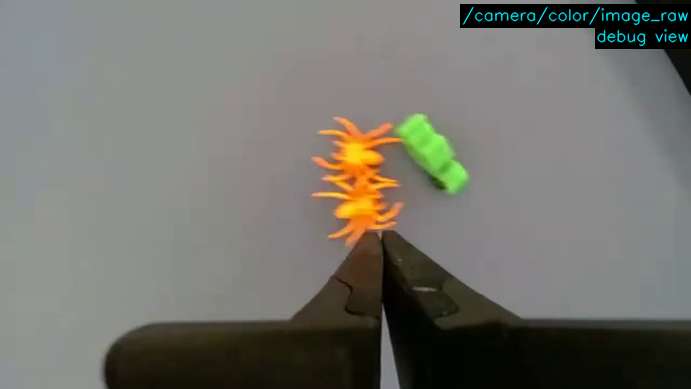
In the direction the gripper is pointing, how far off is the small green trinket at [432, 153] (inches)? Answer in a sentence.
Measured along the approach axis, the fingertips are short of the small green trinket at [432, 153] by 1.4 in.

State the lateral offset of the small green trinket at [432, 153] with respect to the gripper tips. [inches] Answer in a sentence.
In the left-right direction, the small green trinket at [432, 153] is displaced from the claw by 0.9 in to the right.

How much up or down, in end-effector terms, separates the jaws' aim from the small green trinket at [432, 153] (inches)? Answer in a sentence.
Aligning the fingers with the small green trinket at [432, 153], as seen in the wrist camera, takes a vertical move of 0.9 in up.

